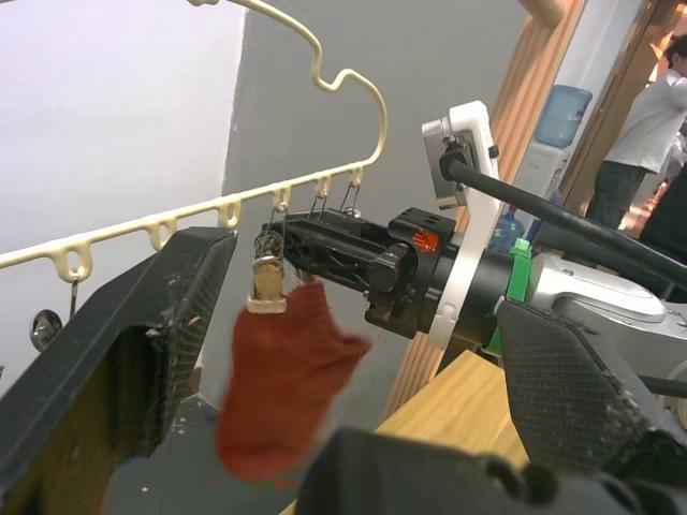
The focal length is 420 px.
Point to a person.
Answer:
(655, 106)

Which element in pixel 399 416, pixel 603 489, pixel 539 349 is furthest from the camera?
pixel 399 416

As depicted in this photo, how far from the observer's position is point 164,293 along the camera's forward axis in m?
0.07

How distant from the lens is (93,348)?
2.38 inches

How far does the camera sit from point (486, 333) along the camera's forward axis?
0.20 m

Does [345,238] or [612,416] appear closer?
[612,416]

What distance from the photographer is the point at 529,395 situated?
0.290ft

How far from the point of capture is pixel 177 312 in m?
0.07

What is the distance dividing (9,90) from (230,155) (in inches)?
14.81

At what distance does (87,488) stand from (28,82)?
76.5 centimetres

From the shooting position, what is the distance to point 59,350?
0.198 ft

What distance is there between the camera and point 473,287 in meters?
0.19

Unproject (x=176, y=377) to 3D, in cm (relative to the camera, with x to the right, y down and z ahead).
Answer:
(-2.8, 2.0, 7.0)

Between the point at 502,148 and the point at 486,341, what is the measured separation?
14.78 inches

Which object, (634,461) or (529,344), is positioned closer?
(634,461)

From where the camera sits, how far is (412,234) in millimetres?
201

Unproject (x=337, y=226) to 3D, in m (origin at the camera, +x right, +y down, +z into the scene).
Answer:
(-0.003, -0.016, 0.217)

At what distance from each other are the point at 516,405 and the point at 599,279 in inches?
5.47
